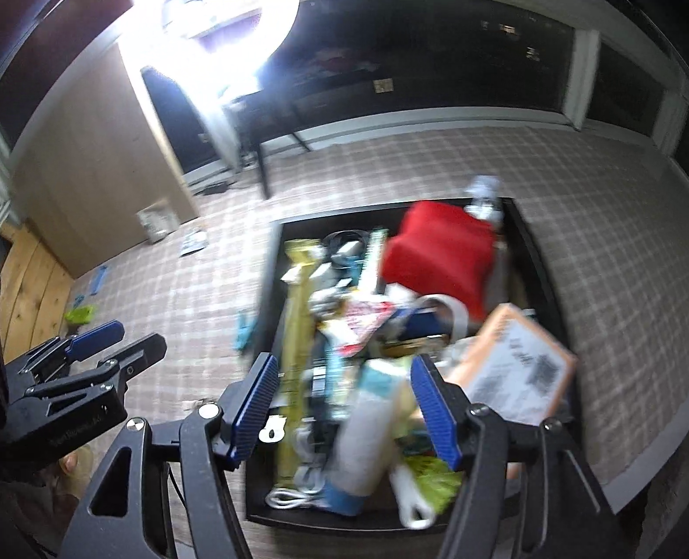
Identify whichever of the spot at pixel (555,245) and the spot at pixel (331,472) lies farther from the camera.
the spot at pixel (555,245)
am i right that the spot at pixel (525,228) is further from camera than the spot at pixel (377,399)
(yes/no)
yes
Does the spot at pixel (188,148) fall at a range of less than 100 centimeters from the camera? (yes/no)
yes
